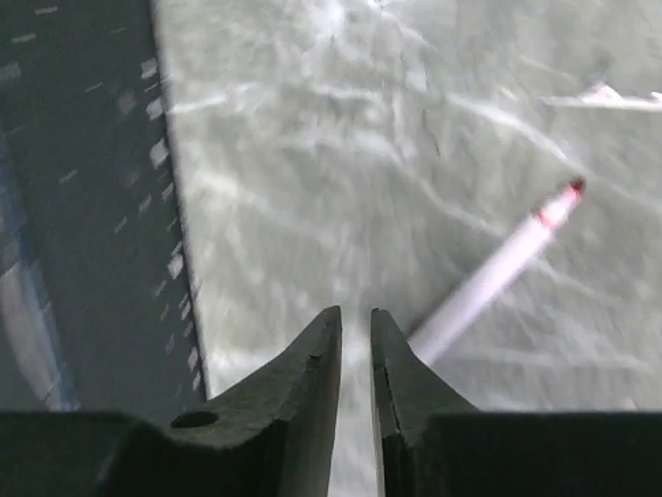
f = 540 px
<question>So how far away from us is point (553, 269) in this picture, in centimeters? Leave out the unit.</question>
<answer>14.9</answer>
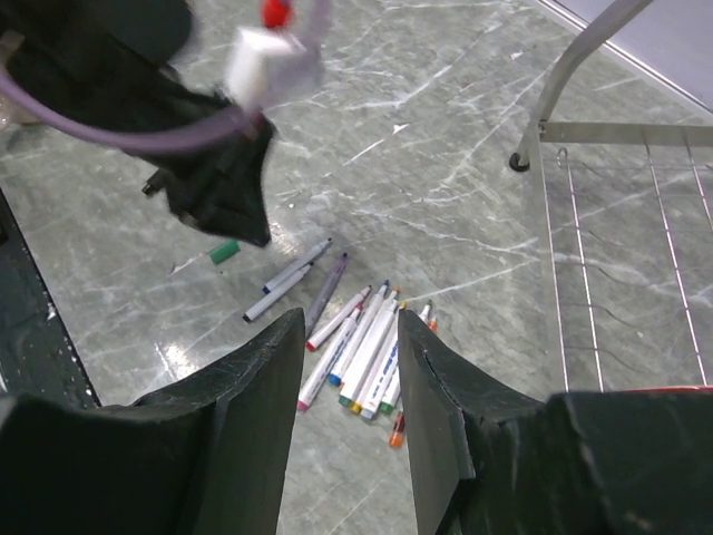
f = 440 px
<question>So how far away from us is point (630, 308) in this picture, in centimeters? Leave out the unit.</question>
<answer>41.6</answer>
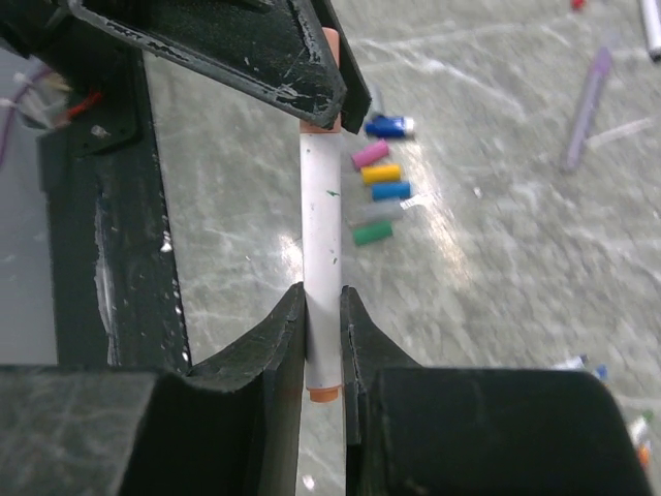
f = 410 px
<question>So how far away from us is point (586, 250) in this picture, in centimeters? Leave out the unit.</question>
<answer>28.4</answer>
